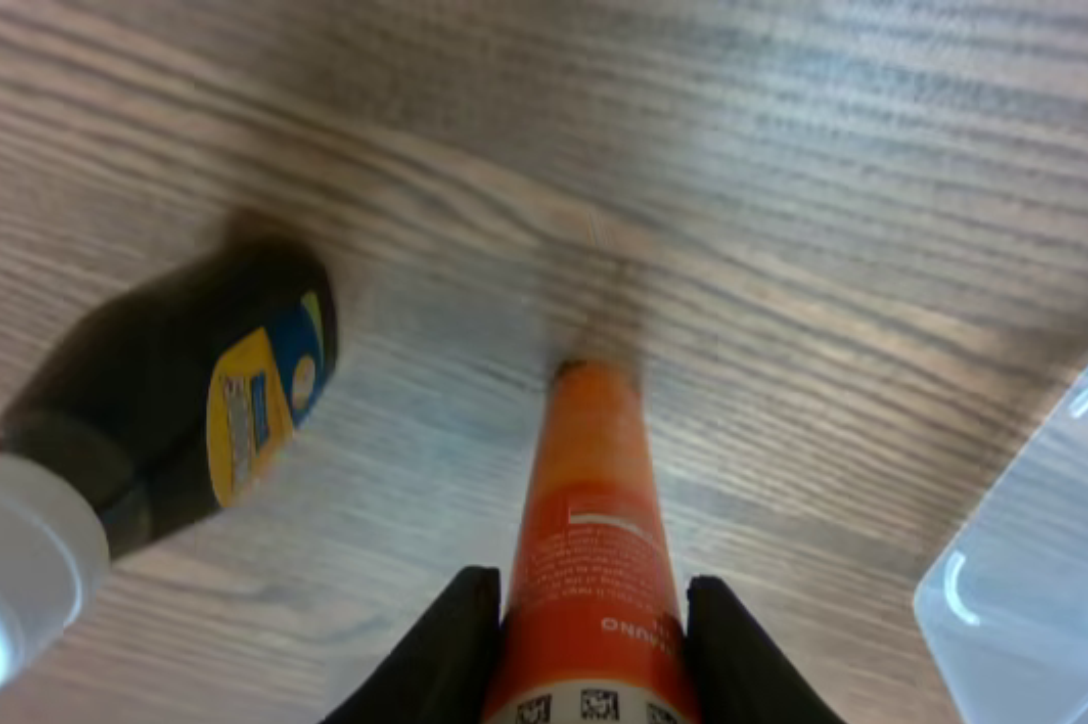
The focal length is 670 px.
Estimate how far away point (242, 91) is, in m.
0.16
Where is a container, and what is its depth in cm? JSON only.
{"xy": [1080, 594], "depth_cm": 21.6}
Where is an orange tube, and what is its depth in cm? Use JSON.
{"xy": [590, 677], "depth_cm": 7.2}
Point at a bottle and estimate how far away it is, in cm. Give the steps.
Position in the image: (144, 428)
Edges: (37, 371), (166, 534)
Span in pixels = sqrt((166 - 37)^2 + (534 - 371)^2) = 208 px
Physical span: about 3.7 cm
Depth = focal length * physical span / span in pixels = 670 * 3.7 / 208 = 11.9 cm
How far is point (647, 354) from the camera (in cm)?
18.6
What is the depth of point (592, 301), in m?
0.18
